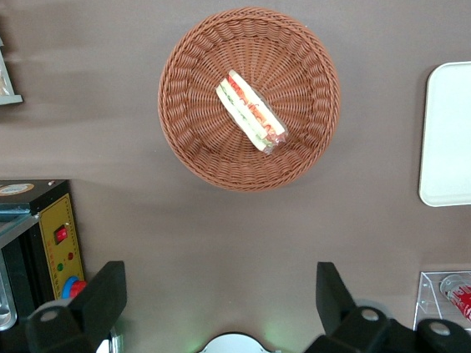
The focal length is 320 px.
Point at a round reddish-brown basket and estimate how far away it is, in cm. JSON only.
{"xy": [187, 142], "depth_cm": 56.0}
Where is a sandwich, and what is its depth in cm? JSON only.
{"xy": [251, 113], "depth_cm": 48.4}
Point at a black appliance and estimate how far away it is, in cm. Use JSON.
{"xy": [20, 242], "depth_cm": 49.3}
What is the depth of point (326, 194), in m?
0.62
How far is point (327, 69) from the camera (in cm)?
50.1
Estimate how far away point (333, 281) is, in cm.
12.6
